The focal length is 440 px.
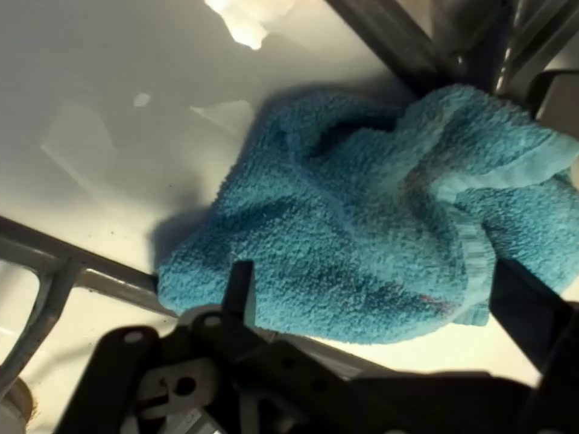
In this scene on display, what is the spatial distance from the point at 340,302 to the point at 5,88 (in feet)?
0.48

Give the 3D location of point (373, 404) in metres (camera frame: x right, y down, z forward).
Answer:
(0.014, 0.032, 0.076)

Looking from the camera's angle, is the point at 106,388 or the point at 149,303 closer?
the point at 106,388

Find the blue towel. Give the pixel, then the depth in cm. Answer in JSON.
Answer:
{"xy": [350, 199], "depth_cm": 16.5}

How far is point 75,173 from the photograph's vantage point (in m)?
0.17

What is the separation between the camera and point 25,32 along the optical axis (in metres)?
0.14

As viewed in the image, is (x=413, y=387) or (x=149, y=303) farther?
(x=149, y=303)

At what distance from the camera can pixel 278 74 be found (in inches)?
6.72

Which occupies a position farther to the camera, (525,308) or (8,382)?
(8,382)

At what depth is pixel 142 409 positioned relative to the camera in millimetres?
91

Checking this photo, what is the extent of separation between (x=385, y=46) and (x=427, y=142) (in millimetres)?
43

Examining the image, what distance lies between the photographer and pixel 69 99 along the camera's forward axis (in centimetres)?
15.3

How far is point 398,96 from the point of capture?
0.19 m

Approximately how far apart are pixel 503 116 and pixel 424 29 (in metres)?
0.05

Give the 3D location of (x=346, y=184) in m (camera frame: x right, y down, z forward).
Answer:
(0.021, -0.012, 0.165)

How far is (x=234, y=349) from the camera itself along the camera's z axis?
4.02 inches

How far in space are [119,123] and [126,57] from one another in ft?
0.08

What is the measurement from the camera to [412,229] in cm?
17.2
